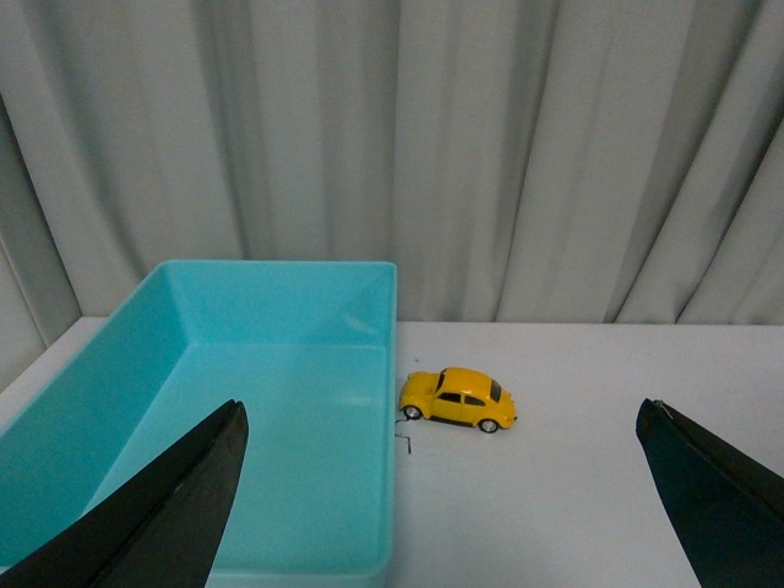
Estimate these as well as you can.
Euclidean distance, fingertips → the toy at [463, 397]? 13.4in.
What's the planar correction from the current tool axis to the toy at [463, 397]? Right by 2.2in; down by 8.7in.
